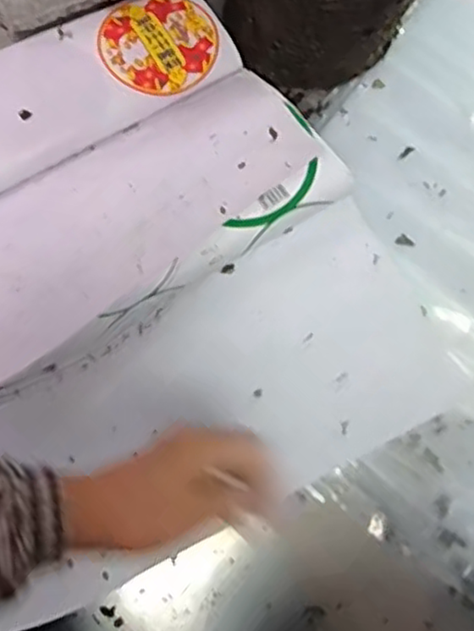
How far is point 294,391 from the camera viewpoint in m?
0.705

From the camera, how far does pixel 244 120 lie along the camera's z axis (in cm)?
70.0

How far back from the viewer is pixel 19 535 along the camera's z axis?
0.366 metres

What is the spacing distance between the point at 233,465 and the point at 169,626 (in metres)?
0.297

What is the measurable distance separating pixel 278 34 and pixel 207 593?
538 mm

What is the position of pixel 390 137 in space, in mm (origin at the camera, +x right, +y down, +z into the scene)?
(174, -205, 764)

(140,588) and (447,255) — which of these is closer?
(140,588)

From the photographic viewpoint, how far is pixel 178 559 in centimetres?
67.0

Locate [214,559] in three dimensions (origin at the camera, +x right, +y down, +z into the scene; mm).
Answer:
(-25, 209, 678)

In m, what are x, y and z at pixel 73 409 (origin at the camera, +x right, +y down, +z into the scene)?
(-0.160, 0.086, 0.678)

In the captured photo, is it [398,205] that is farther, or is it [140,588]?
[398,205]

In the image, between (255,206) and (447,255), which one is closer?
(255,206)

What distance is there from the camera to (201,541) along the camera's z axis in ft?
2.219

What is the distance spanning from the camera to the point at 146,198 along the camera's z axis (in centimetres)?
67.3

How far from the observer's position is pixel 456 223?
2.494 feet

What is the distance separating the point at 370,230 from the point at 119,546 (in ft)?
1.455

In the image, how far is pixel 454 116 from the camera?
778 mm

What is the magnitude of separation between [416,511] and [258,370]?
18.8 cm

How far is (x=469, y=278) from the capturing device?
75.2 centimetres

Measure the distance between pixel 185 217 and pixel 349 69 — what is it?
0.877ft

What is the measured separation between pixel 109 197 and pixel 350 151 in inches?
10.94
